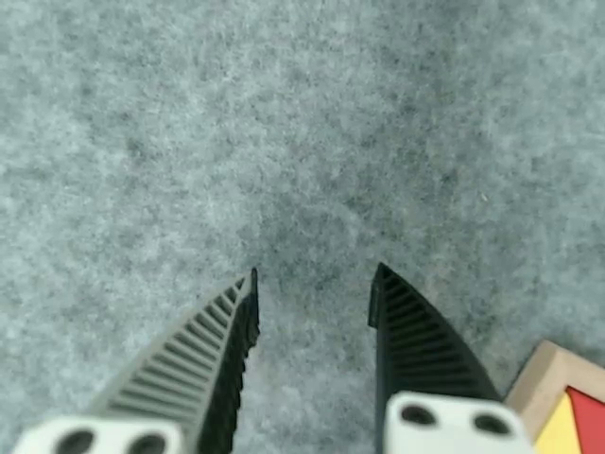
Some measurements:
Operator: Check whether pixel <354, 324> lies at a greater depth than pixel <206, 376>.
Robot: Yep
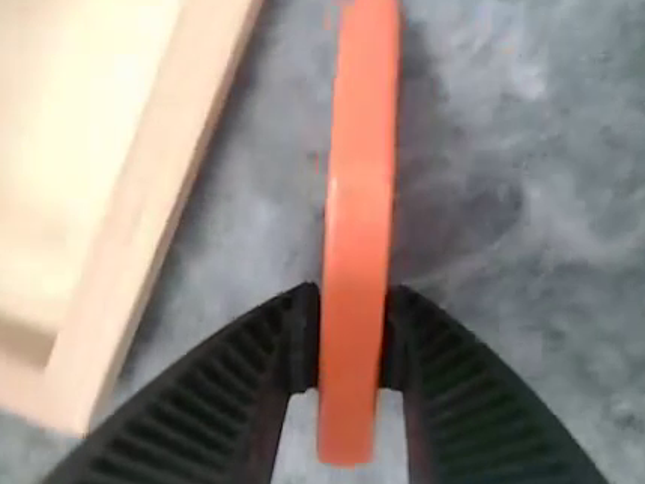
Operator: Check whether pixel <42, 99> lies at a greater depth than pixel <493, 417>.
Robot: Yep
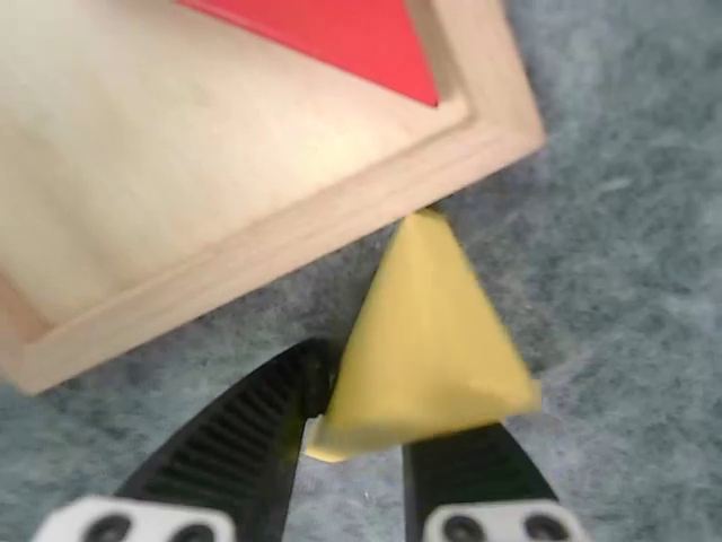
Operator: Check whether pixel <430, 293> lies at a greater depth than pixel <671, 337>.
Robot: Nope
